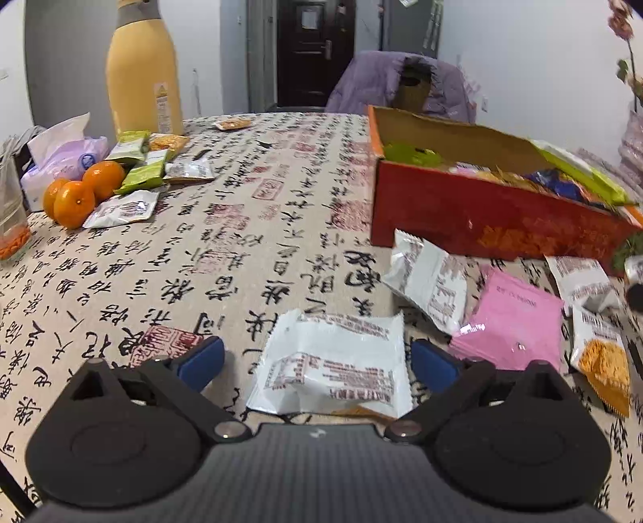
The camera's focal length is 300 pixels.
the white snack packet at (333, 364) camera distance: 13.0 cm
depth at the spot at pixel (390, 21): 208.2 cm
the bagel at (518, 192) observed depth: Not found
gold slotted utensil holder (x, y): Not in frame
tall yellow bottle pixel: (143, 76)
